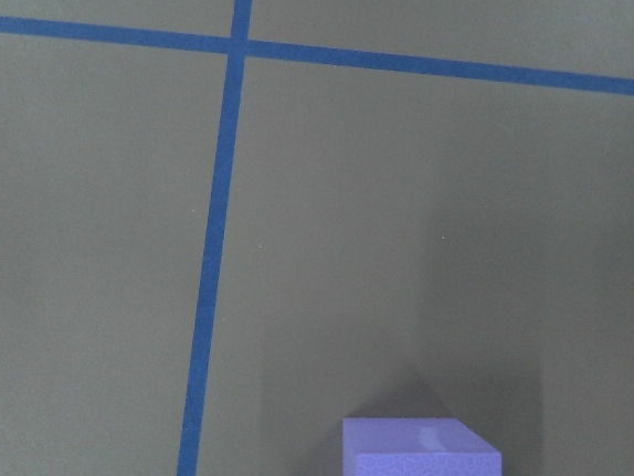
Prompt: Please compare the point at column 69, row 159 and the purple block @ column 421, row 457 and say which is nearer to the camera.
Response: the purple block @ column 421, row 457

Prompt: Please compare the point at column 176, row 149 and the point at column 392, row 461 and say which is nearer to the camera.
Response: the point at column 392, row 461

Prompt: Say the depth of the point at column 133, row 42. Round it.
Response: roughly 0.29 m

Prompt: Please estimate how far the point at column 392, row 461 lies from the point at column 133, row 42. Round it.
Response: roughly 0.26 m

Prompt: how far between the purple block @ column 421, row 457 and the point at column 176, row 149
Round it.
Response: roughly 0.20 m

Prompt: What depth does the camera see the point at column 572, row 429 at? Round it.
Response: roughly 0.28 m

